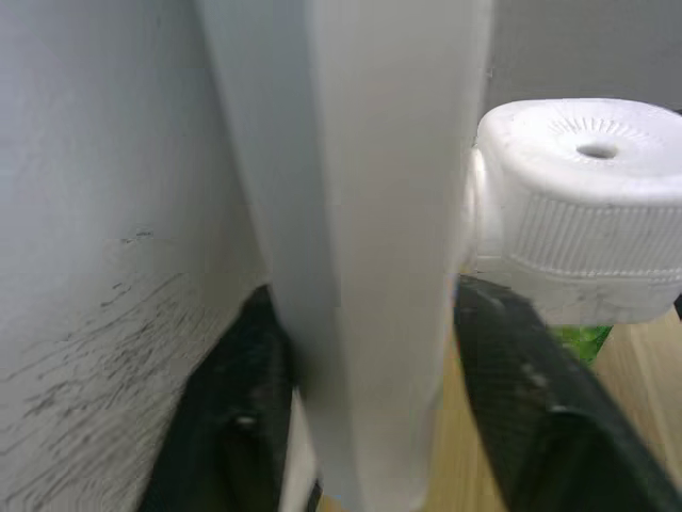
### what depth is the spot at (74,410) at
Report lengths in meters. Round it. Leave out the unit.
0.07

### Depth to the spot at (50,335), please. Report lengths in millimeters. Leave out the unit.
68

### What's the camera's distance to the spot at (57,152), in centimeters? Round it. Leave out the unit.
6

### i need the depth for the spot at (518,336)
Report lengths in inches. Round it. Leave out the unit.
3

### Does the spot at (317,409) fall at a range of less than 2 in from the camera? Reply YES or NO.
NO

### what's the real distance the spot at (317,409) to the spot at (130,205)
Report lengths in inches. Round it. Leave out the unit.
2

